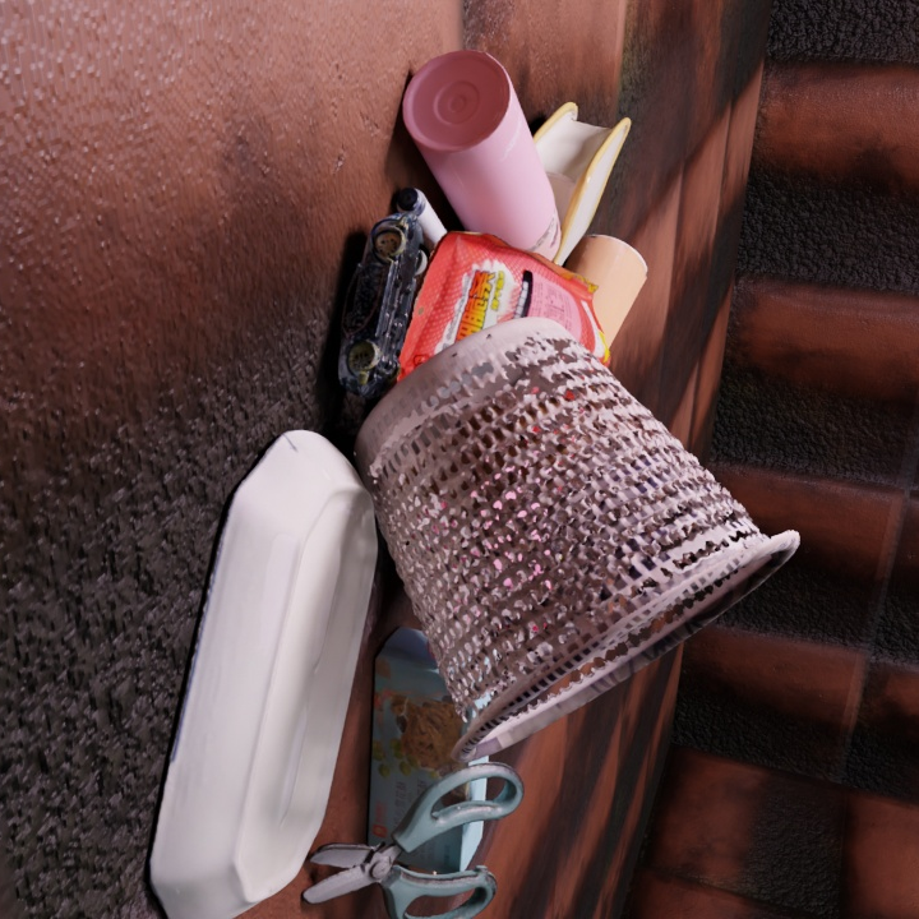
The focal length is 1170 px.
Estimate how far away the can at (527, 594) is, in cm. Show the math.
Edges: (513, 550), (513, 651)
Real size ≈ 9.1 cm
Size in pixels = 651 − 550 = 101 px
Depth = focal length × real size / size in pixels = 1170 × 9.1 / 101 = 105.4 cm
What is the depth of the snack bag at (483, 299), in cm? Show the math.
Edges: (400, 349), (609, 349)
Real size ≈ 13.9 cm
Size in pixels = 609 − 400 = 209 px
Depth = focal length × real size / size in pixels = 1170 × 13.9 / 209 = 77.8 cm
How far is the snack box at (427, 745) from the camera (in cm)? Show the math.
Edges: (422, 632), (411, 867)
Real size ≈ 16.8 cm
Size in pixels = √((422 − 411)² + (867 − 632)²) = 235 px
Depth = focal length × real size / size in pixels = 1170 × 16.8 / 235 = 83.6 cm
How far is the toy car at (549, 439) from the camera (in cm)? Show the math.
Edges: (553, 395), (551, 485)
Real size ≈ 8.3 cm
Size in pixels = √((553 − 551)² + (485 − 395)²) = 90 px
Depth = focal length × real size / size in pixels = 1170 × 8.3 / 90 = 107.9 cm
